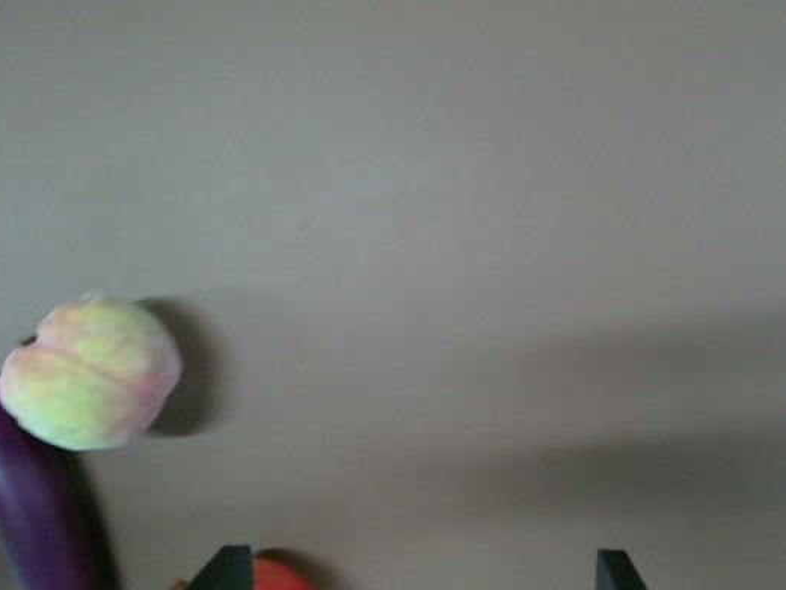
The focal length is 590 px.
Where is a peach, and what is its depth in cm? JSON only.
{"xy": [91, 382], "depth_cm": 26.7}
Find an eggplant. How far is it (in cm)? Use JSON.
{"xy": [33, 503], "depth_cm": 32.0}
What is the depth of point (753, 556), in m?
0.311
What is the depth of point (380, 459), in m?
0.329
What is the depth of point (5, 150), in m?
0.325
